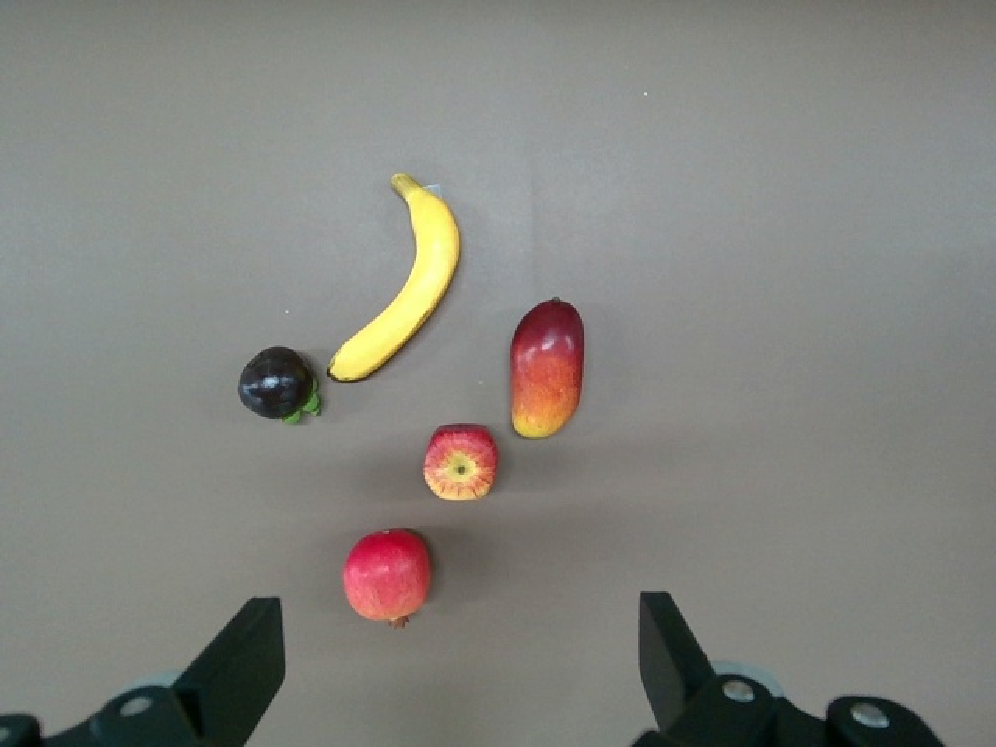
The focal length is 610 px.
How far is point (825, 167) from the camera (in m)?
0.54
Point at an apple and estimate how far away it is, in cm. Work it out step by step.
Position in the image: (461, 455)
Edges: (461, 424), (461, 498)
Size in pixels = 498 - 424 = 74 px
True size: about 6.3 cm
Distance = focal length * true size / size in pixels = 610 * 6.3 / 74 = 51.9 cm
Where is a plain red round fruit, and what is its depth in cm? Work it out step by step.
Position in the image: (385, 571)
Edges: (372, 620), (401, 530)
Size in pixels = sqrt((401 - 372)^2 + (620 - 530)^2) = 95 px
True size: about 7.9 cm
Distance = focal length * true size / size in pixels = 610 * 7.9 / 95 = 50.7 cm
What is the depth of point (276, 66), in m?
0.52
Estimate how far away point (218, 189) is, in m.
0.54
